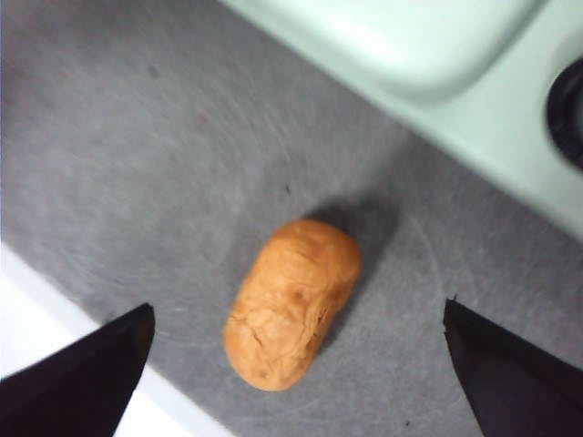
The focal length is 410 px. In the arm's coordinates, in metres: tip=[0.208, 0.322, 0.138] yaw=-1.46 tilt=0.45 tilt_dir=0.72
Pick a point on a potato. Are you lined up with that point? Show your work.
Potato: pixel (291, 314)
Where the gripper would land: (338, 281)
Error right in the picture ≈ -0.020 m
Error up in the picture ≈ -0.016 m
Picture right, in the arm's axes = (cos(yaw), sin(yaw)) = (cos(-1.46), sin(-1.46)) = (0.111, -0.994)
Picture up, in the arm's axes = (-sin(yaw), cos(yaw)) = (0.994, 0.111)
Move = error right * picture right + error up * picture up = -0.020 * (0.111, -0.994) + (-0.016) * (0.994, 0.111) = (-0.018, 0.018) m
Target = tip + move = (0.208, 0.322) + (-0.018, 0.018) = (0.190, 0.340) m
Distance to move = sqrt((-0.018)^2 + 0.018^2) = 0.025 m
Lined up (within 0.02 m)? 0.025 >= 0.02, so no
